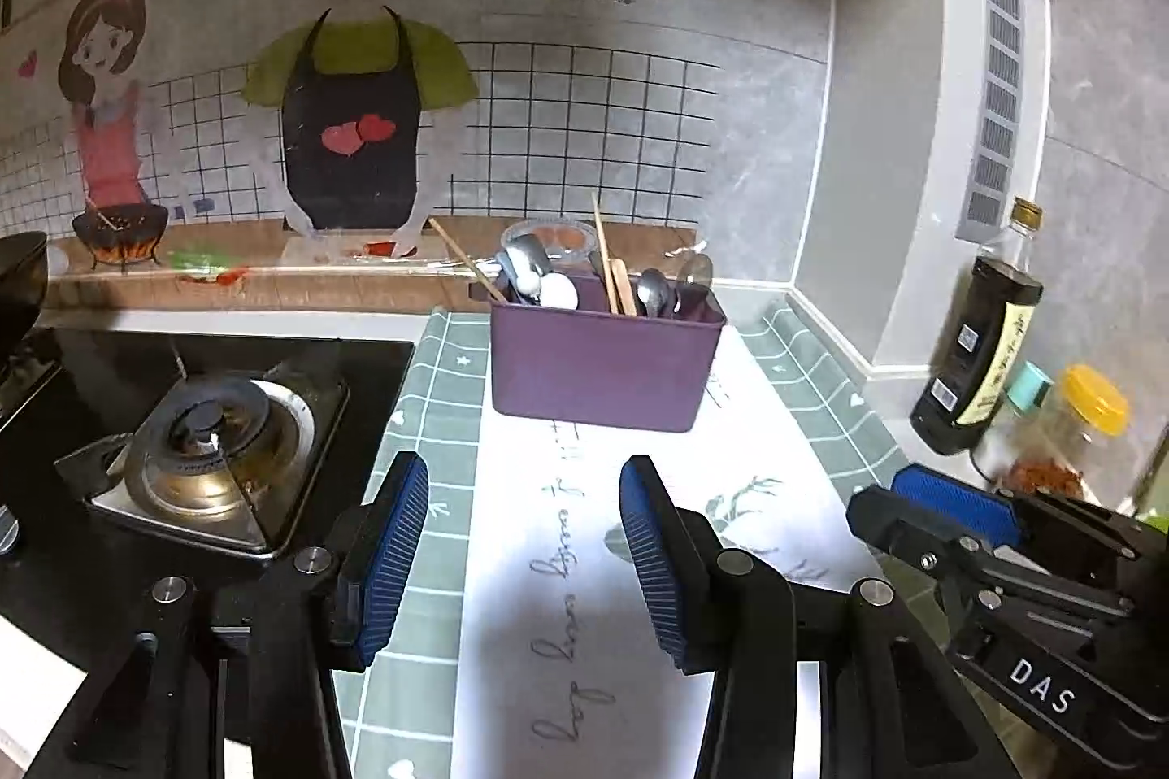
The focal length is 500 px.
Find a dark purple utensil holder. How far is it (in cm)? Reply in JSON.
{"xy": [593, 365], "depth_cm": 39.8}
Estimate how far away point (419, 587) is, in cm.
27.8
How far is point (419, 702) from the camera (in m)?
0.211
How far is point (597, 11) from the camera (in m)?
0.435
